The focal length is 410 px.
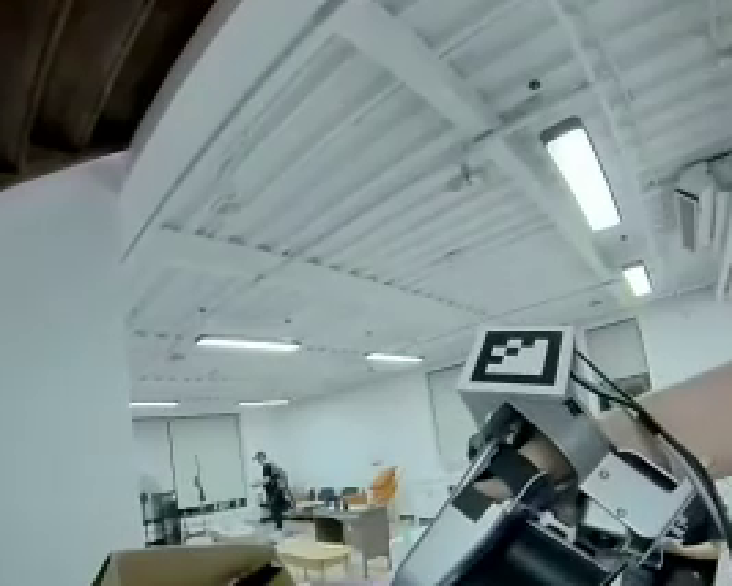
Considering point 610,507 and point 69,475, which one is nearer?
point 610,507

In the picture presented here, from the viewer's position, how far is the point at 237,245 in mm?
2859

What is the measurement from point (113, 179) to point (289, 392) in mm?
3418

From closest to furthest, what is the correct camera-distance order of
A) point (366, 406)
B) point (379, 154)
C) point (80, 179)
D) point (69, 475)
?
point (69, 475) < point (80, 179) < point (379, 154) < point (366, 406)

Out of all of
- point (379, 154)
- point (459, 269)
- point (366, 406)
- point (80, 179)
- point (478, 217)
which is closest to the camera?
point (80, 179)

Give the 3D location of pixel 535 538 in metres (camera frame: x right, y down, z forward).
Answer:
(0.103, 0.130, 0.206)

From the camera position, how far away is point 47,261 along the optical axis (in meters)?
1.301

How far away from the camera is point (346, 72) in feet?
5.810

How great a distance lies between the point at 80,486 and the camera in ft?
3.866

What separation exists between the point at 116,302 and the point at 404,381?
3673 millimetres

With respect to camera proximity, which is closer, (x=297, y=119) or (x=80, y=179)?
(x=80, y=179)

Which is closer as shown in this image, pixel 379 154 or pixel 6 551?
pixel 6 551

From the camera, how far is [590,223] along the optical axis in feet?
8.457

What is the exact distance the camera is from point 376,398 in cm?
469.8

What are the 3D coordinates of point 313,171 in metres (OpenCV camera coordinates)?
(-0.268, -0.678, 2.330)

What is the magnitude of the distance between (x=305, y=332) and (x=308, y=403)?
44.88 inches

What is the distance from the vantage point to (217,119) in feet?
5.003

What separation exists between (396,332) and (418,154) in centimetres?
246.3

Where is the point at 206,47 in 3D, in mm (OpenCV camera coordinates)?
(-459, -813, 1243)

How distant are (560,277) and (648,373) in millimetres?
1784

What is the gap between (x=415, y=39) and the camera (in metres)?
1.642

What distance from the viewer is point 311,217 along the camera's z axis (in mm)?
2752

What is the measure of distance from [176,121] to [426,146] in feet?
4.354
